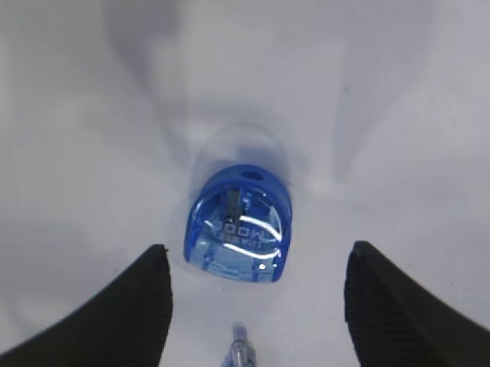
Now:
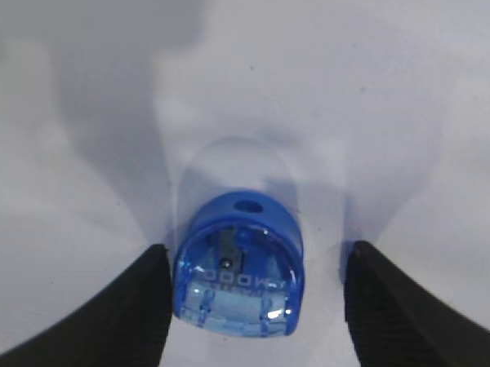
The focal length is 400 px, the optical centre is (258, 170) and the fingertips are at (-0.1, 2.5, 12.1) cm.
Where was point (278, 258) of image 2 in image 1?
[272, 217]
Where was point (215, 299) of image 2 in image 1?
[217, 250]
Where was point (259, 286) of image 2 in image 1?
[254, 237]
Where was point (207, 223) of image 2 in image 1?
[217, 184]
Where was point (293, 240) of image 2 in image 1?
[285, 203]
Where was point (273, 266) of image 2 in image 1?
[268, 222]
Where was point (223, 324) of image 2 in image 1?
[222, 270]
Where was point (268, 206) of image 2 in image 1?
[267, 177]
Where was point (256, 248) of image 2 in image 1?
[255, 207]
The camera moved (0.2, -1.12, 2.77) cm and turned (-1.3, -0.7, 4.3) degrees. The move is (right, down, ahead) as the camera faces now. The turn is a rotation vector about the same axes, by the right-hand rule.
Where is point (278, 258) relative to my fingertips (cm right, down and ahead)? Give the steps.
Same point in image 1: (272, 217)
Lens distortion: small
Corrected for the turn = (272, 217) rotated by (1.3, 0.7, -4.3) degrees = (280, 206)
Shift in y = 206 - 258 = -52 px
Pixels from centre = 206 - 170 = 36 px
Depth = (focal length · move down - pixels from centre · move ahead) / shift = (400 · (-1.12) - 36 · 2.77) / (-52) = (-448 - 99.72) / (-52) = -547.72 / (-52) = 10.5 cm
Right of the camera = (x - centre x) · depth / focal length = (278 - 258) · 10.5 / 400 = 0.5 cm
Down from the camera = (y - centre y) · depth / focal length = (258 - 170) · 10.5 / 400 = 2.3 cm
From the fingertips = (right, down, depth) - fingertips = (0.5, 2.3, 10.5) - (-0.1, 2.5, 12.1) = (0.6, -0.2, -1.6) cm
Would the fingertips close on that exact spot? yes
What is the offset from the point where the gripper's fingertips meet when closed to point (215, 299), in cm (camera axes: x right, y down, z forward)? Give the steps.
Same point in image 1: (217, 250)
Lens distortion: small
Corrected for the turn = (217, 250) rotated by (1.3, 0.7, -4.3) degrees = (228, 243)
Shift in y = 243 - 299 = -56 px
Pixels from centre = 243 - 170 = 73 px
Depth = (focal length · move down - pixels from centre · move ahead) / shift = (400 · (-1.12) - 73 · 2.77) / (-56) = (-448 - 202.21) / (-56) = -650.21 / (-56) = 11.6 cm
Right of the camera = (x - centre x) · depth / focal length = (215 - 258) · 11.6 / 400 = -1.2 cm
Down from the camera = (y - centre y) · depth / focal length = (299 - 170) · 11.6 / 400 = 3.7 cm
From the fingertips = (right, down, depth) - fingertips = (-1.2, 3.7, 11.6) - (-0.1, 2.5, 12.1) = (-1.1, 1.2, -0.5) cm
Would the fingertips close on that exact spot? yes
